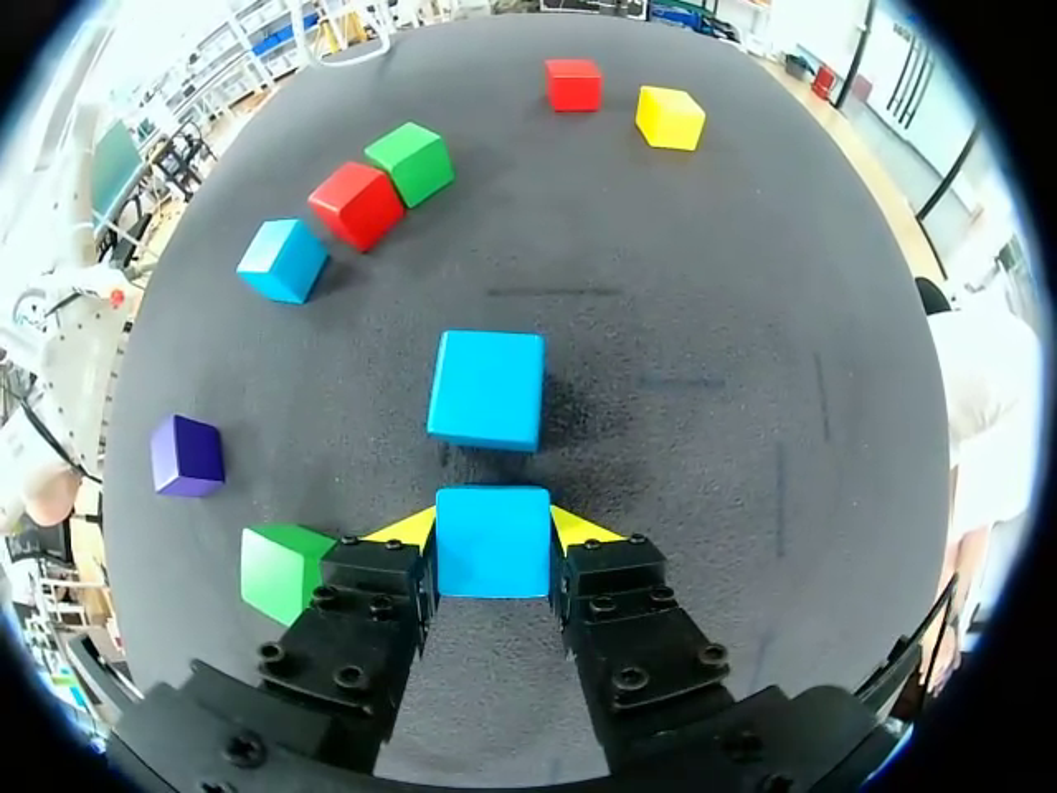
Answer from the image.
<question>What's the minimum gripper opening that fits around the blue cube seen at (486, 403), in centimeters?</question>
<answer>3.0 centimeters</answer>
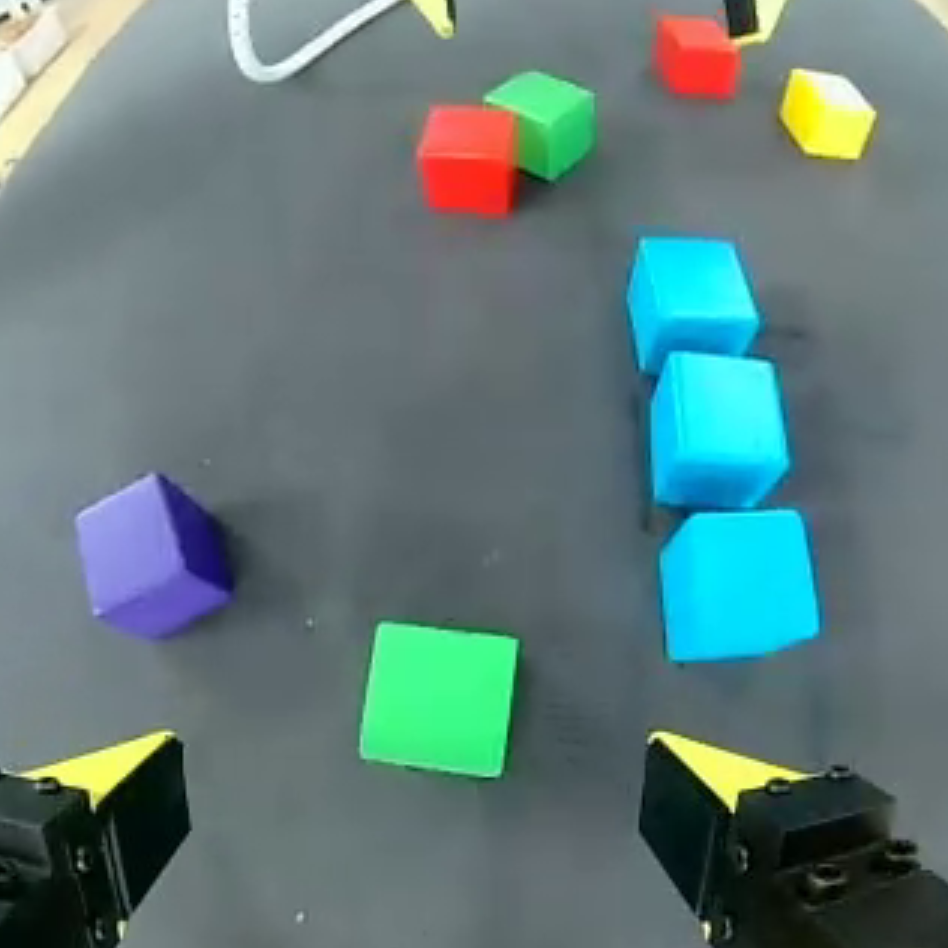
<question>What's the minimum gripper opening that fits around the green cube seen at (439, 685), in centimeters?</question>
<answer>2.9 centimeters</answer>
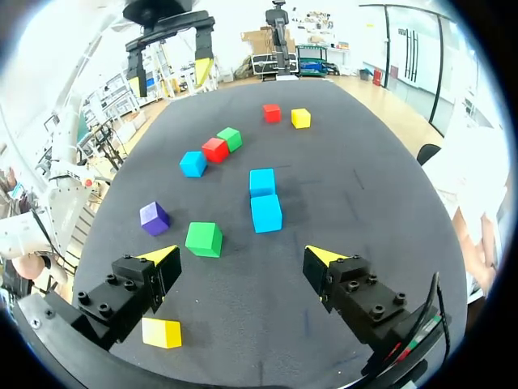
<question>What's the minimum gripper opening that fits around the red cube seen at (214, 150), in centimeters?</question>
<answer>4.3 centimeters</answer>
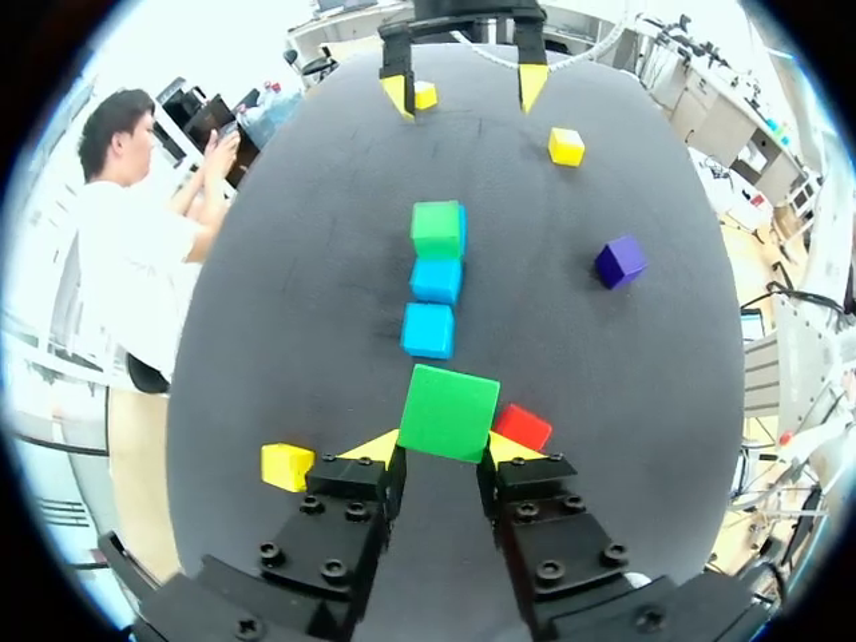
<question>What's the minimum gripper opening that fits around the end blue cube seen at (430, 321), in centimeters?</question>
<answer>3.3 centimeters</answer>
